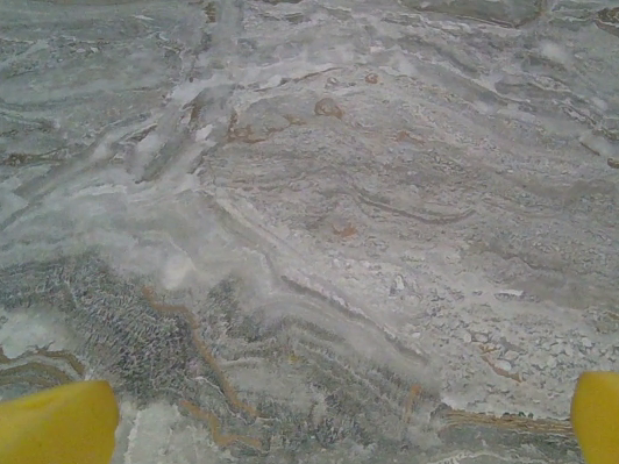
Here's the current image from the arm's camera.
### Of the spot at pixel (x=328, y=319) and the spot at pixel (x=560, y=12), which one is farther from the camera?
The spot at pixel (x=560, y=12)

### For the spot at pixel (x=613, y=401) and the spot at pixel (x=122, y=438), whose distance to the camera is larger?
The spot at pixel (x=122, y=438)

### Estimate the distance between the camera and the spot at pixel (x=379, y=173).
0.201 metres

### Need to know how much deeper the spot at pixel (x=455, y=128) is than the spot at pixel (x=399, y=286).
0.050 metres

